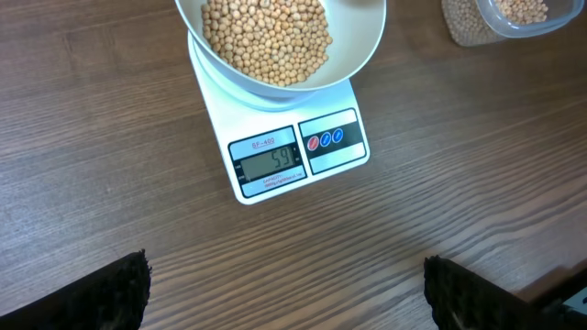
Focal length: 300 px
What lateral correction lines the TCP up with the soybeans at [266, 37]? Answer in centimeters.

2.5 cm left

The white kitchen scale at [274, 119] within 10 cm of the fingers' ends?

No

which way in the cam pic up or down so the jaws face the soybeans at [266, 37]

Up

In the approach direction, what's the distance between the fingertips and the display at [267, 164]? Answer in centimeters.

Approximately 18.9 cm

Need the left-right offset of the display at [267, 164] wrt the fingertips. Answer in centimeters.

2.6 cm left

tcp to the soybeans at [266, 37] along the approach axis, how far
Answer in centimeters.

Approximately 22.0 cm

